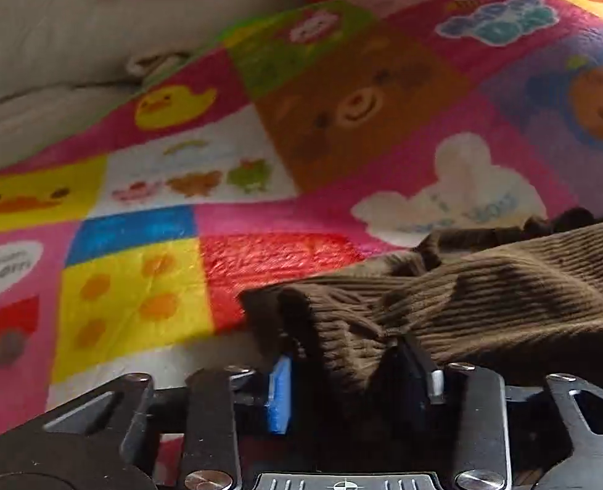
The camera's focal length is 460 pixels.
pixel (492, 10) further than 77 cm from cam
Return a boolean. false
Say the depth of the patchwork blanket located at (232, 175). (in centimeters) 45.7
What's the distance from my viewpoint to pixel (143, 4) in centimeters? 79.9
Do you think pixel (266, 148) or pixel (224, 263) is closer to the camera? pixel (224, 263)
